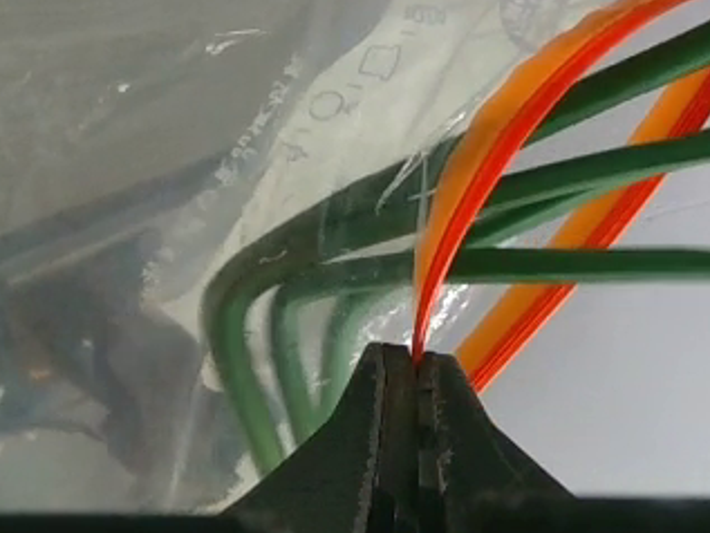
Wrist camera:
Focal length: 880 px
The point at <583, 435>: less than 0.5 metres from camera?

no

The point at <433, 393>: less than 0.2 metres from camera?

yes

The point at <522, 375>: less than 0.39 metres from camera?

no

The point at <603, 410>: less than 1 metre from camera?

yes

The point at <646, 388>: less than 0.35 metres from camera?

no

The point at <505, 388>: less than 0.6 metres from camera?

no

